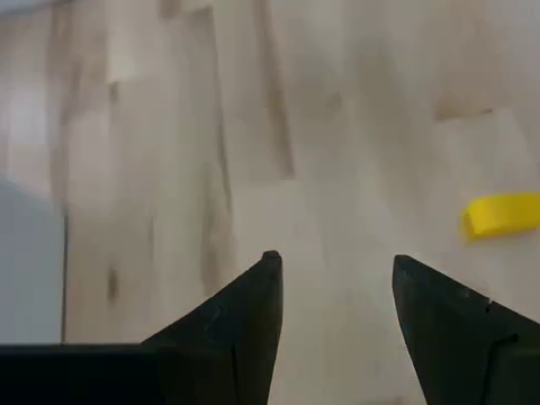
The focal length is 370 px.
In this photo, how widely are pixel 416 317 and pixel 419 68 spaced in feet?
0.615

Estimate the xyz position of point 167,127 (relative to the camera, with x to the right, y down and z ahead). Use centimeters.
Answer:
(-7.1, -5.2, 26.4)

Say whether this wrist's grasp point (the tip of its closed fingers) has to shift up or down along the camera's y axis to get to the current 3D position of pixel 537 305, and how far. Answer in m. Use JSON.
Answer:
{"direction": "down", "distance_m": 0.031}

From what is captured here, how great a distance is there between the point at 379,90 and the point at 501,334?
19.5cm

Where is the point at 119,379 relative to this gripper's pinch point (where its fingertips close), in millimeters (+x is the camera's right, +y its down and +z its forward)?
(-36, -3, -71)

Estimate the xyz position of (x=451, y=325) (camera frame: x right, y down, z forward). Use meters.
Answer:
(0.036, 0.024, 0.068)

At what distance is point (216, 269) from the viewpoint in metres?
0.221

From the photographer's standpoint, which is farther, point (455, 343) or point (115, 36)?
point (115, 36)

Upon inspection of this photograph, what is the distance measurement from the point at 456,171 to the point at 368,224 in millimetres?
58

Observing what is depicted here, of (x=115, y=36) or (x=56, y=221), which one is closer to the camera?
(x=56, y=221)

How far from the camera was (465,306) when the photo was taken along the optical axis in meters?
0.068

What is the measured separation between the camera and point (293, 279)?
0.206 metres

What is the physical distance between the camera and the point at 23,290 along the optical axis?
0.216 metres

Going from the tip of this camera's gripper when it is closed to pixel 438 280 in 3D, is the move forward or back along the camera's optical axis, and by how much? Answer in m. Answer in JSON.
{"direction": "back", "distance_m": 0.026}

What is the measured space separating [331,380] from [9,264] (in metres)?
0.184

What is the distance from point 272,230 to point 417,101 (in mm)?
118

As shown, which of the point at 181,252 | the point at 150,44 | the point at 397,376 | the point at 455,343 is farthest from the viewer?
the point at 150,44

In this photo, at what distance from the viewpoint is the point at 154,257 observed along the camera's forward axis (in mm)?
236

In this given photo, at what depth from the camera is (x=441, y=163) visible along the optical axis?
0.657 ft

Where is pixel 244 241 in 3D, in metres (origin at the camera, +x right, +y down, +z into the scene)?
(-0.015, 0.023, 0.221)

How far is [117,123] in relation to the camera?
0.912 feet

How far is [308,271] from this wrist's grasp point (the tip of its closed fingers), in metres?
0.099

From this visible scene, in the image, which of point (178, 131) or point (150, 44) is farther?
point (150, 44)

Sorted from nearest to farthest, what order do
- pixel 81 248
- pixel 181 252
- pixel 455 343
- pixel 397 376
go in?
pixel 455 343 → pixel 397 376 → pixel 181 252 → pixel 81 248

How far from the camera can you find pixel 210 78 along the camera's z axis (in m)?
0.266

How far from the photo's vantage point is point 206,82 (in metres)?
0.266

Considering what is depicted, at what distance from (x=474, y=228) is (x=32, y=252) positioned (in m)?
0.249
